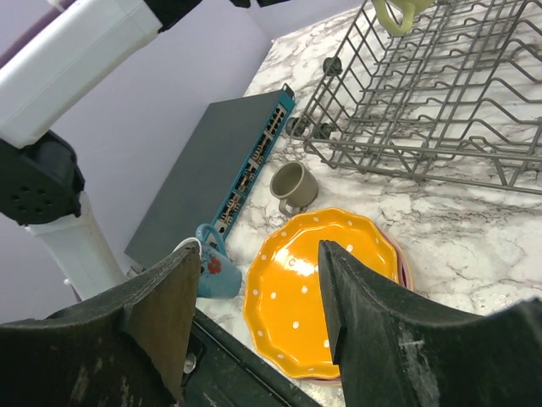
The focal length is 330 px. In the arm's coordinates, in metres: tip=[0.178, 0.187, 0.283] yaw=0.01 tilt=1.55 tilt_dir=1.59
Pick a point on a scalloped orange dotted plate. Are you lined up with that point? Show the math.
Scalloped orange dotted plate: pixel (283, 300)
Where the gripper would land if lowered straight down: (444, 365)
Error right in the image ≈ -0.149 m
Error up in the image ≈ 0.088 m
Image right, in the arm's axes = (cos(yaw), sin(yaw)) = (cos(0.01), sin(0.01)) = (1.000, 0.010)
Image up, in the arm's axes = (-sin(yaw), cos(yaw)) = (-0.010, 1.000)
Move = error right × image right + error up × image up = -0.149 × (1.000, 0.010) + 0.088 × (-0.010, 1.000) = (-0.150, 0.087) m
Target = tip + move = (0.178, 0.187) + (-0.150, 0.087) = (0.028, 0.274) m
Length of the move = √((-0.150)² + 0.087²) = 0.173 m
Lined up (within 0.02 m)? 0.173 ≥ 0.02, so no
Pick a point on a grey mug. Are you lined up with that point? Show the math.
Grey mug: pixel (296, 190)
Where the gripper would land if lowered straight down: (444, 365)
Error right in the image ≈ -0.119 m
Error up in the image ≈ 0.250 m
Image right, in the arm's axes = (cos(yaw), sin(yaw)) = (cos(0.01), sin(0.01)) = (1.000, 0.010)
Image up, in the arm's axes = (-sin(yaw), cos(yaw)) = (-0.010, 1.000)
Move = error right × image right + error up × image up = -0.119 × (1.000, 0.010) + 0.250 × (-0.010, 1.000) = (-0.121, 0.249) m
Target = tip + move = (0.178, 0.187) + (-0.121, 0.249) = (0.057, 0.436) m
Length of the move = √((-0.121)² + 0.249²) = 0.277 m
Lined up (within 0.02 m)? 0.277 ≥ 0.02, so no
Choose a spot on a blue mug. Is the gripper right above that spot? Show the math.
Blue mug: pixel (221, 277)
Where the gripper would land if lowered straight down: (444, 365)
Error right in the image ≈ -0.265 m
Error up in the image ≈ 0.156 m
Image right, in the arm's axes = (cos(yaw), sin(yaw)) = (cos(0.01), sin(0.01)) = (1.000, 0.010)
Image up, in the arm's axes = (-sin(yaw), cos(yaw)) = (-0.010, 1.000)
Move = error right × image right + error up × image up = -0.265 × (1.000, 0.010) + 0.156 × (-0.010, 1.000) = (-0.267, 0.153) m
Target = tip + move = (0.178, 0.187) + (-0.267, 0.153) = (-0.089, 0.340) m
Length of the move = √((-0.267)² + 0.153²) = 0.308 m
Lined up (within 0.02 m)? 0.308 ≥ 0.02, so no
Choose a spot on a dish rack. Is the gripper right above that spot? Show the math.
Dish rack: pixel (437, 103)
Where the gripper would land if lowered straight down: (444, 365)
Error right in the image ≈ 0.098 m, after correcting for the viewing angle (in raw pixels, the point is left of the landing spot)
Error up in the image ≈ 0.323 m
Image right, in the arm's axes = (cos(yaw), sin(yaw)) = (cos(0.01), sin(0.01)) = (1.000, 0.010)
Image up, in the arm's axes = (-sin(yaw), cos(yaw)) = (-0.010, 1.000)
Move = error right × image right + error up × image up = 0.098 × (1.000, 0.010) + 0.323 × (-0.010, 1.000) = (0.095, 0.324) m
Target = tip + move = (0.178, 0.187) + (0.095, 0.324) = (0.273, 0.511) m
Length of the move = √(0.095² + 0.324²) = 0.338 m
Lined up (within 0.02 m)? 0.338 ≥ 0.02, so no
